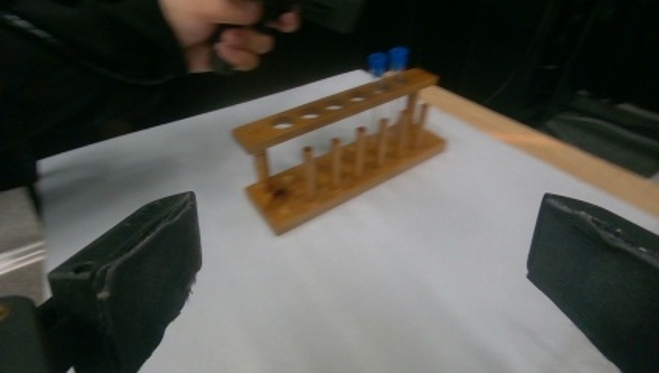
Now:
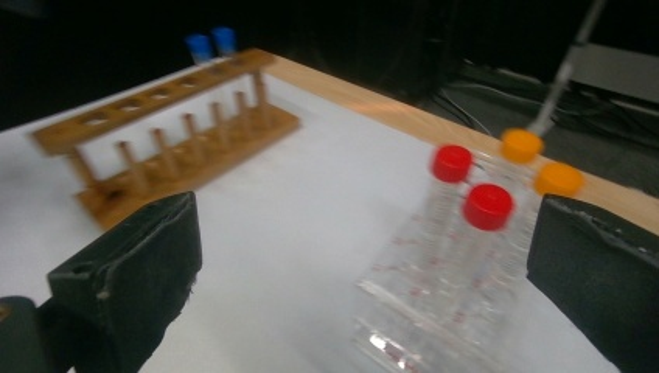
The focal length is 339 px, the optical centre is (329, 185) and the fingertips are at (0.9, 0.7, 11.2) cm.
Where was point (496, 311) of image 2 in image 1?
out of view
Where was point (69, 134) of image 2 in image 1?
[261, 135]
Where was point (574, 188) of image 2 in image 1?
out of view
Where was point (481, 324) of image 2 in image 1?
out of view
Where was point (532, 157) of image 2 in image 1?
out of view
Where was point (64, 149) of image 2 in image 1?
[256, 150]
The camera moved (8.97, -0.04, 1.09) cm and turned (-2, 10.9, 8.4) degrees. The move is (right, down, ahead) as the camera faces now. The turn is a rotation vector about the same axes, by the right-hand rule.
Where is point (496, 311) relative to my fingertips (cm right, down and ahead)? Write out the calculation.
Same point in image 1: out of view, so can't triangulate
Depth ≈ 17.1 cm
Right of the camera = (x − centre x) × depth ÷ focal length = (496 − 329) × 17.1 ÷ 339 = 8.4 cm
Down from the camera = (y − centre y) × depth ÷ focal length = (311 − 185) × 17.1 ÷ 339 = 6.4 cm
Offset = (right, down, depth) − fingertips = (8.4, 6.4, 17.1) − (0.9, 0.7, 11.2) = (7.5, 5.7, 5.9) cm
Would the fingertips close on that exact spot? no
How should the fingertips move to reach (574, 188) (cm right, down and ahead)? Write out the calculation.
Same point in image 1: out of view, so can't triangulate
Depth ≈ 16.6 cm
Right of the camera = (x − centre x) × depth ÷ focal length = (574 − 329) × 16.6 ÷ 339 = 12.0 cm
Down from the camera = (y − centre y) × depth ÷ focal length = (188 − 185) × 16.6 ÷ 339 = 0.1 cm
Offset = (right, down, depth) − fingertips = (12.0, 0.1, 16.6) − (0.9, 0.7, 11.2) = (11.1, -0.6, 5.4) cm
Would the fingertips close on that exact spot? no
